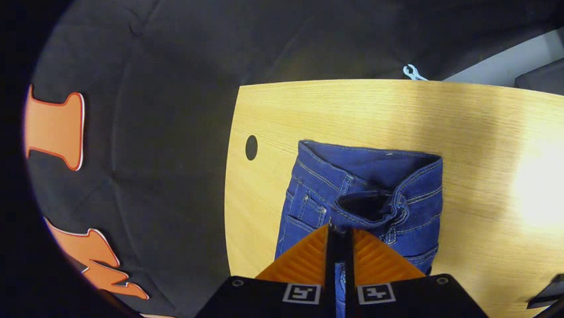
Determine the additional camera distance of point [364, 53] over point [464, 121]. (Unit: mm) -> 383 mm
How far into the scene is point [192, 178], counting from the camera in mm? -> 468 mm
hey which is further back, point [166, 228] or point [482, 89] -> Point [166, 228]
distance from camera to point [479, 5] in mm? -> 228 mm
